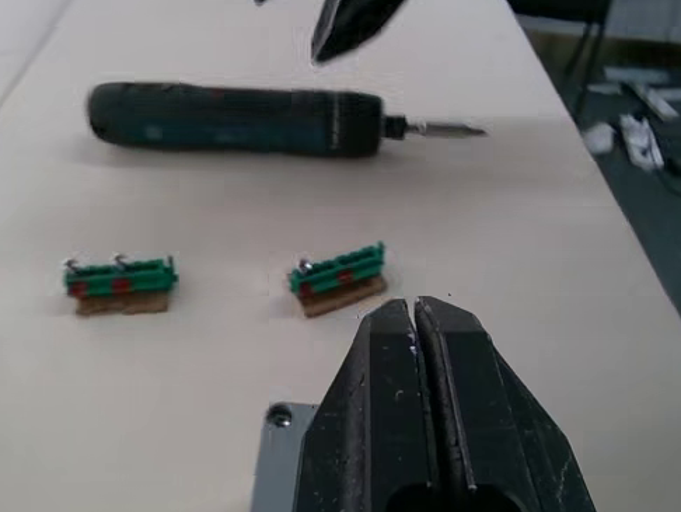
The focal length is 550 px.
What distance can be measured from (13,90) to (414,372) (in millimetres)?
422

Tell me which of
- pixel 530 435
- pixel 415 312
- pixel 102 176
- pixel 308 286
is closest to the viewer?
pixel 530 435

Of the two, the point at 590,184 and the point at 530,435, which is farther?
the point at 590,184

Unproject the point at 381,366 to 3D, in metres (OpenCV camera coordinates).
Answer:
(0.005, 0.014, 0.071)

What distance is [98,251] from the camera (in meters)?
0.29

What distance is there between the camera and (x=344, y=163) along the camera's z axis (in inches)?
13.49

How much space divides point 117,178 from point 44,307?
95 millimetres

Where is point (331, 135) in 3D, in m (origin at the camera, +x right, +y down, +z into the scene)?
(-0.005, -0.071, 0.329)

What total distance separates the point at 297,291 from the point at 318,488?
0.643 ft

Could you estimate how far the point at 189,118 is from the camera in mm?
333

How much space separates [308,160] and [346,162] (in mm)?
23

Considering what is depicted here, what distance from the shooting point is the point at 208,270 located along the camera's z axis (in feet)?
0.92

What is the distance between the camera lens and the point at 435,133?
0.37 meters

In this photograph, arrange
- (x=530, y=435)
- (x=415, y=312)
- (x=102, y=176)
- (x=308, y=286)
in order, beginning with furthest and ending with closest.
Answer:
1. (x=102, y=176)
2. (x=308, y=286)
3. (x=415, y=312)
4. (x=530, y=435)

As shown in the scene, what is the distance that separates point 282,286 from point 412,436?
0.706 feet

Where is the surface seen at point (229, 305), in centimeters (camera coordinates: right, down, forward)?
(-5.3, 2.3, 26.5)

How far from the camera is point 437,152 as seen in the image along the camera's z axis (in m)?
0.36

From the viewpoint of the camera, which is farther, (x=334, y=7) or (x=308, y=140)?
(x=308, y=140)

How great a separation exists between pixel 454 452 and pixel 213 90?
0.32 meters

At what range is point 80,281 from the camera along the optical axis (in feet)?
0.81

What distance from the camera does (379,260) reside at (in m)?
0.26

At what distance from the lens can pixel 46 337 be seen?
250mm
